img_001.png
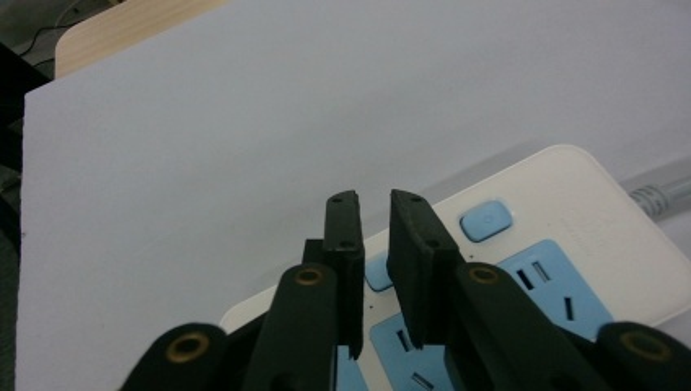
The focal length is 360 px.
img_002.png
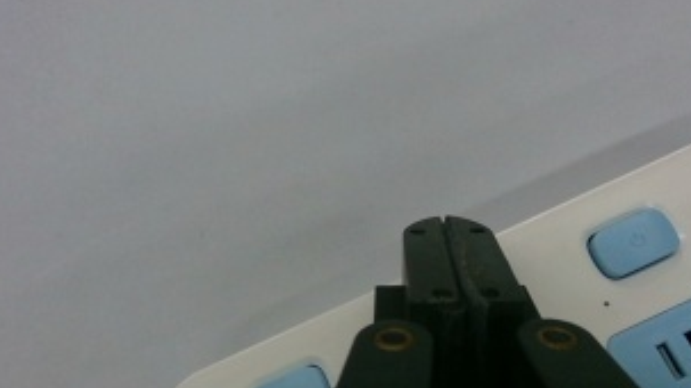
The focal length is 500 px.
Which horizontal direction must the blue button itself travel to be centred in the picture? Left
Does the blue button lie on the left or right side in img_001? Right
